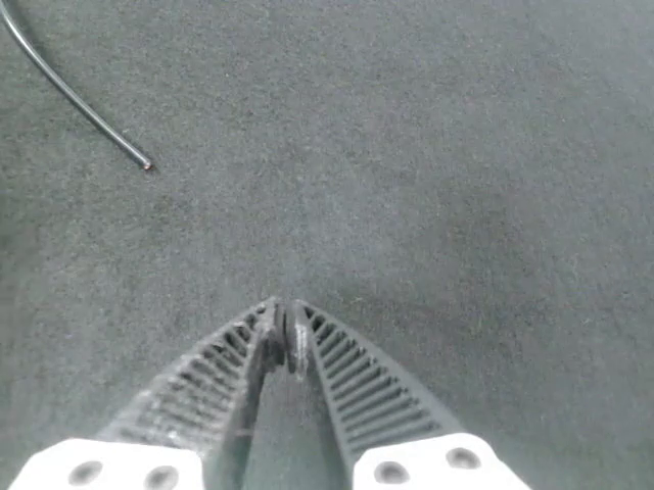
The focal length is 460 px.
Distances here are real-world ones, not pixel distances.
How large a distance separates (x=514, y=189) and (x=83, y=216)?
0.18m

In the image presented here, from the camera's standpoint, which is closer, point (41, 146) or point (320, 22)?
point (41, 146)

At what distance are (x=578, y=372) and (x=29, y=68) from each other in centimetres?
25.0

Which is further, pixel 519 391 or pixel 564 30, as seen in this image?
pixel 564 30

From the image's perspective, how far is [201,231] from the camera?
0.17 m

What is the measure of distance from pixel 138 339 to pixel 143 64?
111 millimetres

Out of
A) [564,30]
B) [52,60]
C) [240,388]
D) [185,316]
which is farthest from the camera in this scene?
[564,30]

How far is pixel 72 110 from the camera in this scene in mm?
181

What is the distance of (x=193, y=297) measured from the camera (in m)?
0.17

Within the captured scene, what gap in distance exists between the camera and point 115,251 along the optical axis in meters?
0.17

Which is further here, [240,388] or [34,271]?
[34,271]

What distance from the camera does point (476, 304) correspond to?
0.616 feet

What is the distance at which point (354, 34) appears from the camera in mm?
214

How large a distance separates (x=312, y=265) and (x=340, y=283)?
13mm

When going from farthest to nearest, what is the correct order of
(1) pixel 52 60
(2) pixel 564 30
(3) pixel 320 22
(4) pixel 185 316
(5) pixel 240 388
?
(2) pixel 564 30, (3) pixel 320 22, (1) pixel 52 60, (4) pixel 185 316, (5) pixel 240 388

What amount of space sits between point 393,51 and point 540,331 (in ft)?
0.46

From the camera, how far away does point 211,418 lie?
0.283 feet

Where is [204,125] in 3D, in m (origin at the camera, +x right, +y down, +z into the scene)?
(-0.046, -0.045, 0.186)

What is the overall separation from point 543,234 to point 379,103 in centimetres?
9.2

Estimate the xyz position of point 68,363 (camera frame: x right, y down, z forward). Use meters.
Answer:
(-0.082, 0.041, 0.152)

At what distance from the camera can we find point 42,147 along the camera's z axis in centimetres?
17.3

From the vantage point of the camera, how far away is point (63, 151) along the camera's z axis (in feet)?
0.57

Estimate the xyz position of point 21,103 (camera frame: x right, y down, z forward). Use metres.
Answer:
(-0.114, -0.052, 0.178)
